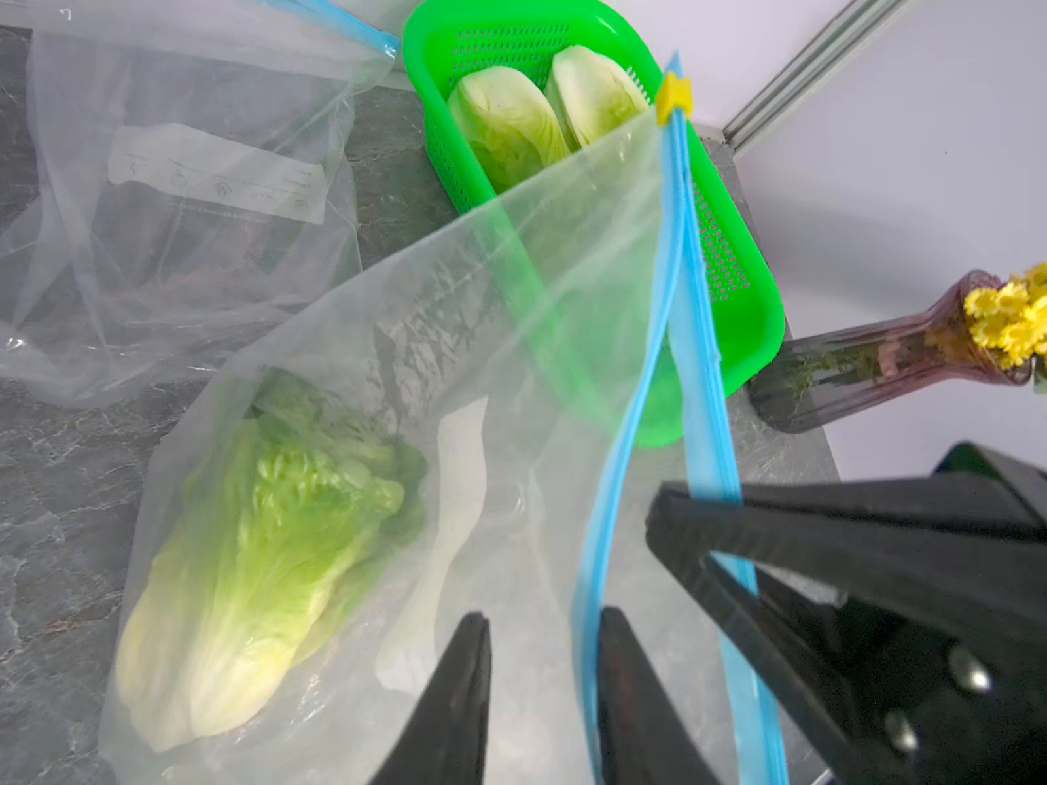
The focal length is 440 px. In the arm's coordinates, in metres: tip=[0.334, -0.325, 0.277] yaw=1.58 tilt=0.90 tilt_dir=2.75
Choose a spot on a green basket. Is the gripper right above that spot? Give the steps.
Green basket: at (464, 36)
Spot straight below the gripper: (375, 578)
Offset right in the picture ≈ 0.015 m
Offset up in the picture ≈ 0.394 m
Picture right, in the arm's axes = (cos(yaw), sin(yaw)) = (cos(1.58), sin(1.58)) = (-0.009, 1.000)
Picture up, in the arm's axes = (-sin(yaw), cos(yaw)) = (-1.000, -0.009)
Move = offset right * picture right + offset up * picture up = 0.015 * (-0.009, 1.000) + 0.394 * (-1.000, -0.009) = (-0.394, 0.011) m
Goal = tip + move = (0.334, -0.325) + (-0.394, 0.011) = (-0.060, -0.314) m
Distance to move = sqrt((-0.394)^2 + 0.011^2) = 0.394 m
Lined up (within 0.02 m)? 0.394 >= 0.02, so no
